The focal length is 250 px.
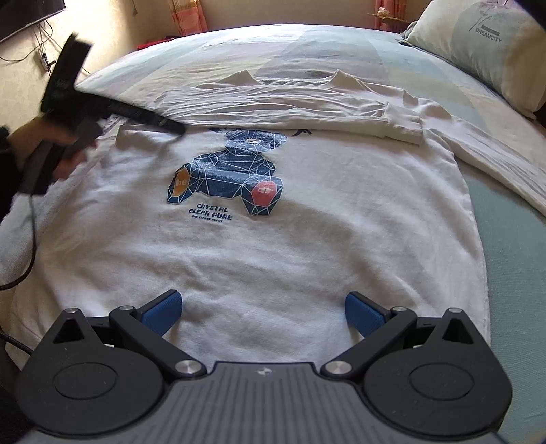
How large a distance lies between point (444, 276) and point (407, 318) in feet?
0.30

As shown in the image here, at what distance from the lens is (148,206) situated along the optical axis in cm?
21.1

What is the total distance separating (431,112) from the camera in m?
0.27

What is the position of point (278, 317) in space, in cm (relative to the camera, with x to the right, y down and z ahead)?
(0.8, 4.8, 14.2)

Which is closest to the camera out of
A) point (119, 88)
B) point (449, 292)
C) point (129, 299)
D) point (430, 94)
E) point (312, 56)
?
point (449, 292)

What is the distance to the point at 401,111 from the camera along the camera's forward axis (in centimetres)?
25.6

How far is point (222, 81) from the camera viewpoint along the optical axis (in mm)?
388

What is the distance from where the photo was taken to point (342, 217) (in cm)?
17.7

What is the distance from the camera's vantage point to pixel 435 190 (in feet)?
0.59

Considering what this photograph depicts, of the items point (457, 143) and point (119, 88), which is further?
point (119, 88)

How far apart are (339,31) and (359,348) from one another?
1.18 meters

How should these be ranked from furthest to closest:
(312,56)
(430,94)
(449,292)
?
(312,56)
(430,94)
(449,292)

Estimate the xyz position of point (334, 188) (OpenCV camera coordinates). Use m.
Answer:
(0.056, -0.038, 0.196)

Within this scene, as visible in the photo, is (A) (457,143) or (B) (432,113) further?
(B) (432,113)

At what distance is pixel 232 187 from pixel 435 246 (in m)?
0.16

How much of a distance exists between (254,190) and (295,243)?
5.6 centimetres

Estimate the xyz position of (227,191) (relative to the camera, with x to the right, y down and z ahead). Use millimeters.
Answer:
(-30, -36, 203)

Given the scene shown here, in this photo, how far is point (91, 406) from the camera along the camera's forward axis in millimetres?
36

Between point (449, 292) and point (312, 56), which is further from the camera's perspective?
point (312, 56)

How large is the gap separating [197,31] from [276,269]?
2661 millimetres

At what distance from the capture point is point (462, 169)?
197 mm

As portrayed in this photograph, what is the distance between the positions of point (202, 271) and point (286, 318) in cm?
6.4

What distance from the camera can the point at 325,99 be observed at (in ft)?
0.93
